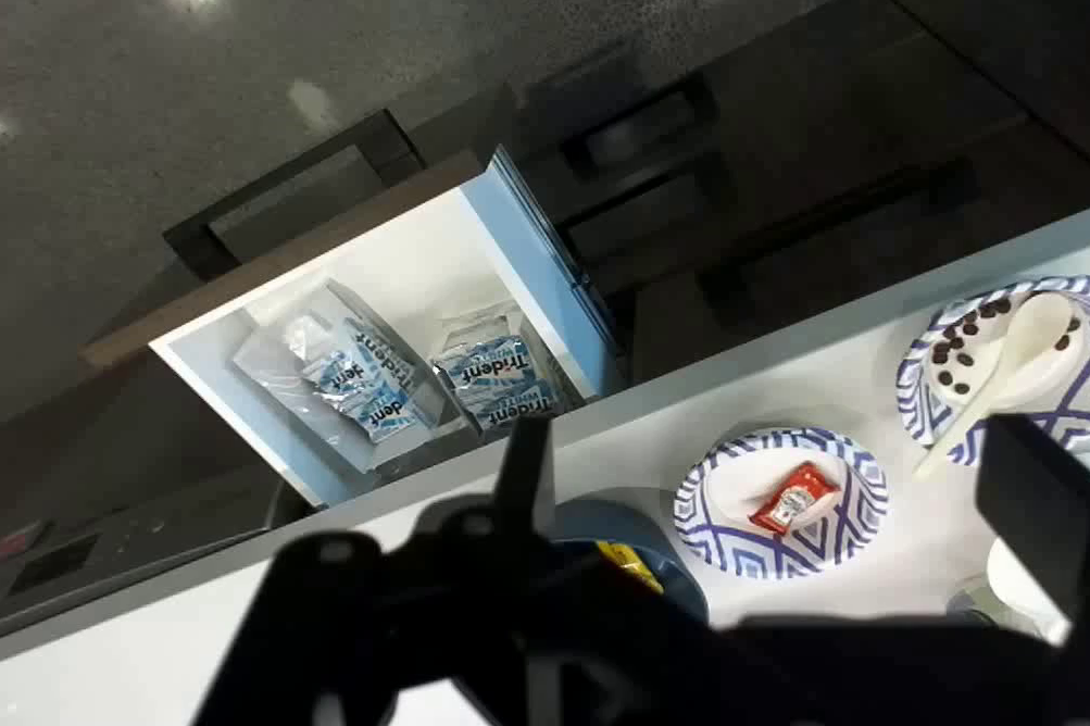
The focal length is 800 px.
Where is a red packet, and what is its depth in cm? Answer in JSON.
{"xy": [794, 499], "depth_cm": 58.9}
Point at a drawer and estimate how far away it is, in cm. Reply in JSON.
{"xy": [529, 230], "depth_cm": 63.0}
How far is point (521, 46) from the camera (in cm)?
124.5
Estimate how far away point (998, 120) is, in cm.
67.4
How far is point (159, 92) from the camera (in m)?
1.28
